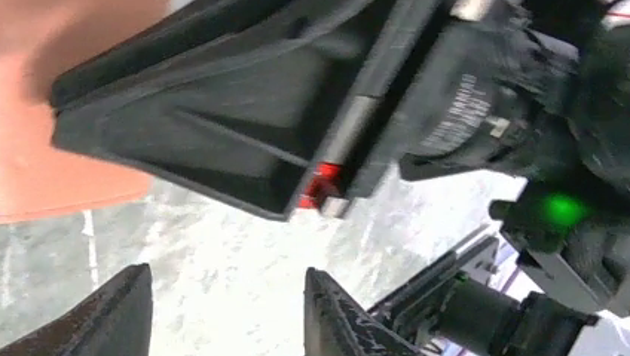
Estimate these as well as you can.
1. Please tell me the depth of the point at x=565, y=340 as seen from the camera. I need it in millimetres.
524
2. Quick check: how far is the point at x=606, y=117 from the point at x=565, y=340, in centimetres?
35.7
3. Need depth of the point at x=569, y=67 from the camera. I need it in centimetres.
23.8
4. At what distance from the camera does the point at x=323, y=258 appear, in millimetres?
437
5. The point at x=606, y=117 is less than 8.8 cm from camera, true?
No
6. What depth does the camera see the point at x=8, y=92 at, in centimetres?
19.7
